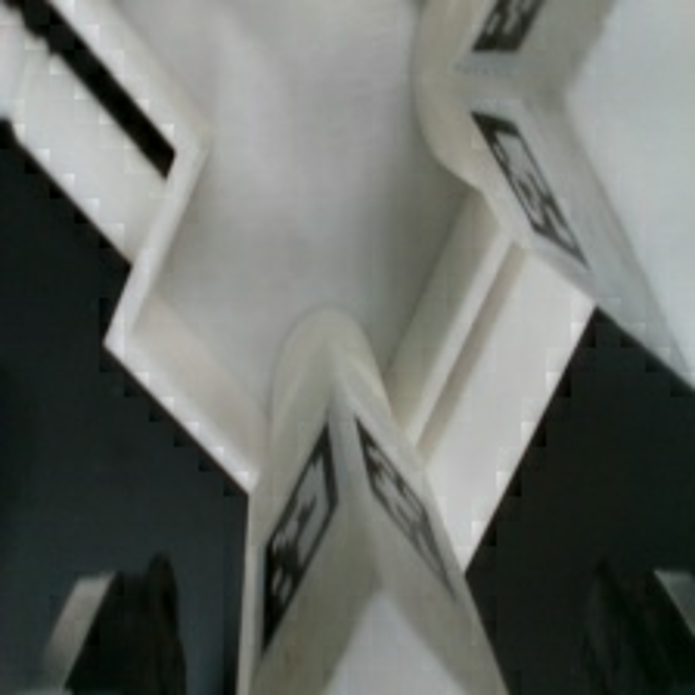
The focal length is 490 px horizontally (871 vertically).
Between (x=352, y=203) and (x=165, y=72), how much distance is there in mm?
54

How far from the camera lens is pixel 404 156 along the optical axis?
5.73 inches

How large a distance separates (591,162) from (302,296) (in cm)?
9.9

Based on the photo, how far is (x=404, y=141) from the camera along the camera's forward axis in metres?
0.145

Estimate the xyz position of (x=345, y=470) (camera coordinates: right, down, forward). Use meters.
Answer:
(-0.001, 0.012, 0.084)

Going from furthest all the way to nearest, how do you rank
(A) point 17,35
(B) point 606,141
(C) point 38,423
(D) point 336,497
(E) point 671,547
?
(E) point 671,547
(C) point 38,423
(A) point 17,35
(D) point 336,497
(B) point 606,141

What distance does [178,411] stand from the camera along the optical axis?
12.1 cm

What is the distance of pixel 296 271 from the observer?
0.147 metres

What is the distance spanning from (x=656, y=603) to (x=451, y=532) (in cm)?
6.8

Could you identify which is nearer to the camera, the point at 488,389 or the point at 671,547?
the point at 488,389

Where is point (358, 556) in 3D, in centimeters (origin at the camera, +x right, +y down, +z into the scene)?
(0.1, 1.7, 6.9)

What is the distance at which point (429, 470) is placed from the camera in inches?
5.27

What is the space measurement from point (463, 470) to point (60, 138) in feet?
0.370

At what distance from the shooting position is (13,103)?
0.116 meters

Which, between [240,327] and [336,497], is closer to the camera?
[336,497]

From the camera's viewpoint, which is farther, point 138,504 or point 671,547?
point 671,547

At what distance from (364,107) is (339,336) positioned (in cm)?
3.8

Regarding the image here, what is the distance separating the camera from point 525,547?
0.573 ft

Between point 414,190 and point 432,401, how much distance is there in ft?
0.126

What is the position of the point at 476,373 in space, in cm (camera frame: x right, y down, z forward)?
(3.3, 0.5, 13.1)

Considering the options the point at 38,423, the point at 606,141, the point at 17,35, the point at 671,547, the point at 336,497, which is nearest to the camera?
the point at 606,141

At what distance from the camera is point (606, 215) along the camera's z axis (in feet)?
0.212

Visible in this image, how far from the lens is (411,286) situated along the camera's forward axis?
15.3 cm
